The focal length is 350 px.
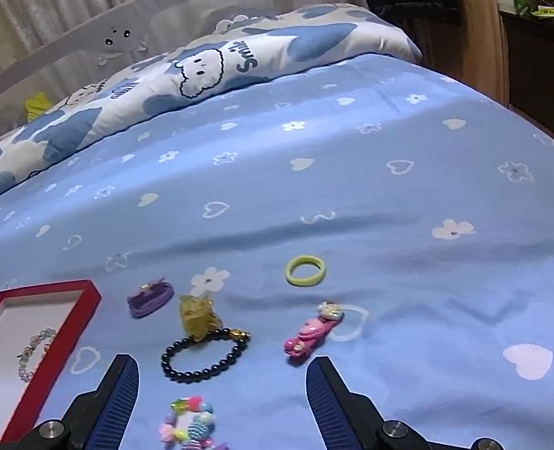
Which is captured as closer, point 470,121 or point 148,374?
point 148,374

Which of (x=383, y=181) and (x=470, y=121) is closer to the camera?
(x=383, y=181)

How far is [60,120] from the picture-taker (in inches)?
39.92

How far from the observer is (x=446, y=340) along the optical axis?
0.709ft

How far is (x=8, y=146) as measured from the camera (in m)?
0.986

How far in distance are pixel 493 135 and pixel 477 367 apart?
1.191ft

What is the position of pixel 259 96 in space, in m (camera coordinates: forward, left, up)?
(0.854, 0.036, 0.334)

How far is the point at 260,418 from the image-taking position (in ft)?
0.671

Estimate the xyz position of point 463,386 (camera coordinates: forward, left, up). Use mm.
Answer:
(180, -123, -95)

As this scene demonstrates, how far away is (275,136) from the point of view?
606 mm

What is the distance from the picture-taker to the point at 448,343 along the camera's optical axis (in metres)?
0.214

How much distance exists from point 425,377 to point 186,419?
167mm

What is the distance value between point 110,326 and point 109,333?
12mm

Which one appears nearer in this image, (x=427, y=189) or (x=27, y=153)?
(x=427, y=189)

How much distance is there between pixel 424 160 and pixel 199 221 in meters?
0.304

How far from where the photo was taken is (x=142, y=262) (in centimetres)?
39.3

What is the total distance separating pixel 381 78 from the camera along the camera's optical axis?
739mm

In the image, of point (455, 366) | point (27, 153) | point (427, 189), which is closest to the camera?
point (455, 366)

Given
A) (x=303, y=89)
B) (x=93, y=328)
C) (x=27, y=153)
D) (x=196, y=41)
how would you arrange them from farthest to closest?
(x=196, y=41) → (x=27, y=153) → (x=303, y=89) → (x=93, y=328)

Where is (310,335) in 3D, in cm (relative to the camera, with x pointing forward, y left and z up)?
(24.4, -2.6, -7.9)

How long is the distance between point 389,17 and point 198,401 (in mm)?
2220

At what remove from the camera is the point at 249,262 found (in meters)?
0.348

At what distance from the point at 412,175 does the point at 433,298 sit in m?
0.191
